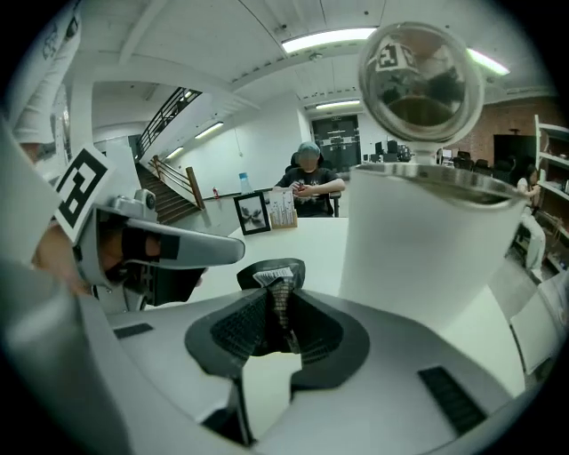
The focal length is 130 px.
**camera to the person located at (x=308, y=173) distance pls
If something is missing from the image, reply "not visible".**
About 1.20 m.

